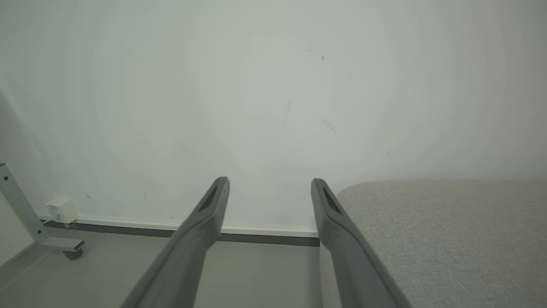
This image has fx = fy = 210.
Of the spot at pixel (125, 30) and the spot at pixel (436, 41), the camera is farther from the spot at pixel (125, 30).
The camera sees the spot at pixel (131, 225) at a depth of 817 mm.
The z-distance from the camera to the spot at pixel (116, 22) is 511 mm.
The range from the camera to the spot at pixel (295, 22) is 461 mm.
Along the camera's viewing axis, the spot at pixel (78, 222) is 840 mm out.
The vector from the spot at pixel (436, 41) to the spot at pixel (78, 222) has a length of 1324 mm.
